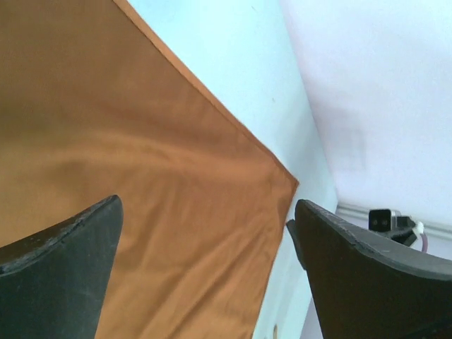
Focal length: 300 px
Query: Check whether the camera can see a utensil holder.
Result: Nope
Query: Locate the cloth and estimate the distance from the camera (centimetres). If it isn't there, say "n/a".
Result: (120, 176), 21.0 cm
